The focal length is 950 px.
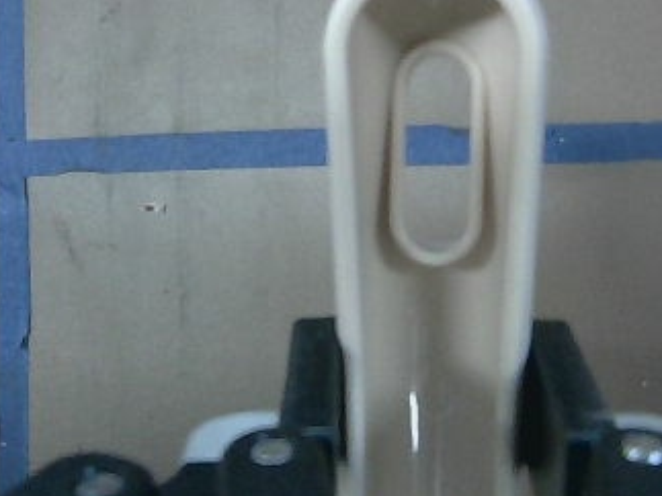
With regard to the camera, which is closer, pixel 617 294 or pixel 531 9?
pixel 531 9

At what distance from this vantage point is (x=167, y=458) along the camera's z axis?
25.3 cm

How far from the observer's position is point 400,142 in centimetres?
14.8

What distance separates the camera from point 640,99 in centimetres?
22.8

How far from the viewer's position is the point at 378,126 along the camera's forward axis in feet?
0.465

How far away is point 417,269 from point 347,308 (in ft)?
0.056

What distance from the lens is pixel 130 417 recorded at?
255 millimetres

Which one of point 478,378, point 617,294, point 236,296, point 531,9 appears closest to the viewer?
point 531,9

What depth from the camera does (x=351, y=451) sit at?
145mm

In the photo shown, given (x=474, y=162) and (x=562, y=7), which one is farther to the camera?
(x=562, y=7)

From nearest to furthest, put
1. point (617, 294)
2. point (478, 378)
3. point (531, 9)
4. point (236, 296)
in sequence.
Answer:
point (531, 9)
point (478, 378)
point (617, 294)
point (236, 296)

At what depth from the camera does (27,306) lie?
262 mm

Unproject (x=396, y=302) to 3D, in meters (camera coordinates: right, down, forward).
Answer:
(0.011, 0.009, 0.156)

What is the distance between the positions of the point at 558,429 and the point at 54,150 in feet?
0.586

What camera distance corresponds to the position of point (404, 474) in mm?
164

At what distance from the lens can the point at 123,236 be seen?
0.256 meters

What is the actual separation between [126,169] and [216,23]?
0.046 meters

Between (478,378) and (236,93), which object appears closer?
(478,378)

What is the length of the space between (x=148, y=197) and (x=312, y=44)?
60 millimetres

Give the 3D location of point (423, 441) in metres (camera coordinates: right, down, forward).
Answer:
(0.016, 0.032, 0.163)

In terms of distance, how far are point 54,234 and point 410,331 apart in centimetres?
13.6

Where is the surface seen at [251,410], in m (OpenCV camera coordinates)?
(-0.020, 0.041, 0.247)
